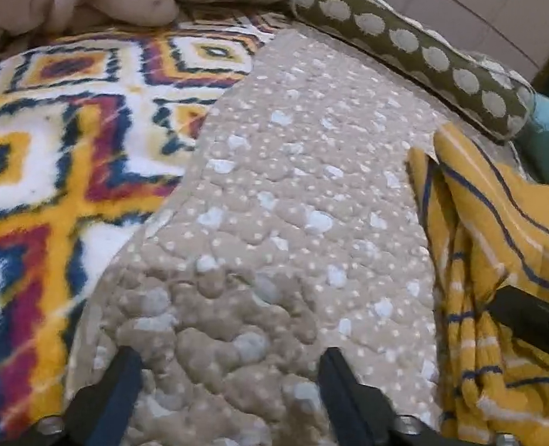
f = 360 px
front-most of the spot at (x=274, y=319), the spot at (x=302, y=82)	spot at (x=274, y=319)
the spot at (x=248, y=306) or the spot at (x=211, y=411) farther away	spot at (x=248, y=306)
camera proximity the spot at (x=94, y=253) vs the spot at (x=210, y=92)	spot at (x=94, y=253)
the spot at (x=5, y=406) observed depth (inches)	3.3
